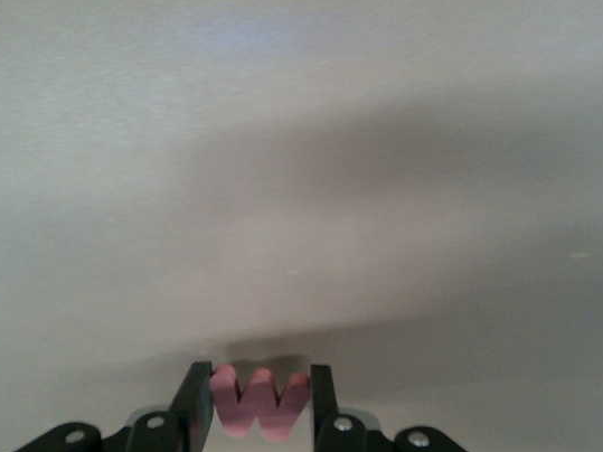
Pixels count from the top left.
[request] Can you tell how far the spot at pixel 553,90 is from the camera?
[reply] 14.4 cm
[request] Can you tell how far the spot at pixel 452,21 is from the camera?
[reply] 14.0 cm
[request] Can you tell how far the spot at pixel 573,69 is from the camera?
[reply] 14.2 cm
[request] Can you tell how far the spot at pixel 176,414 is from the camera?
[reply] 12.1 cm
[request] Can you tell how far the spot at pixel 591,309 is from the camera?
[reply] 16.0 cm
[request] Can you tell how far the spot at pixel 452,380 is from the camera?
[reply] 16.9 cm
